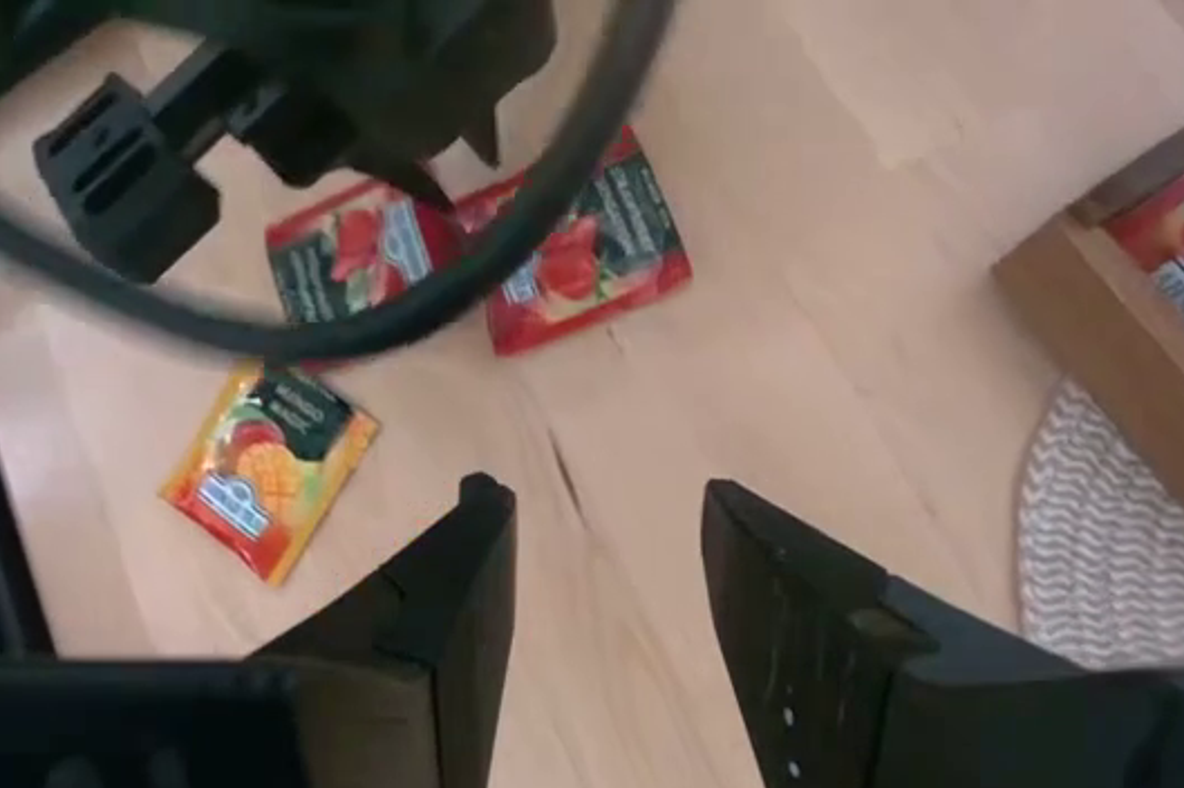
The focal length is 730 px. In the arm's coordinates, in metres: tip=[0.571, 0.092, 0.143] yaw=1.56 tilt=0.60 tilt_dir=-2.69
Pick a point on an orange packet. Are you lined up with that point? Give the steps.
Orange packet: at (267, 466)
Spot straight below the gripper: (704, 522)
Error right in the picture: about -0.166 m
Error up in the picture: about 0.021 m
Picture right, in the arm's axes = (cos(yaw), sin(yaw)) = (cos(1.56), sin(1.56)) = (0.011, 1.000)
Picture up, in the arm's axes = (-sin(yaw), cos(yaw)) = (-1.000, 0.011)
Move = error right * picture right + error up * picture up = -0.166 * (0.011, 1.000) + 0.021 * (-1.000, 0.011) = (-0.023, -0.166) m
Target = tip + move = (0.571, 0.092) + (-0.023, -0.166) = (0.548, -0.074) m
Distance to move = sqrt((-0.023)^2 + (-0.166)^2) = 0.168 m
Lined up (within 0.02 m)? 0.168 >= 0.02, so no
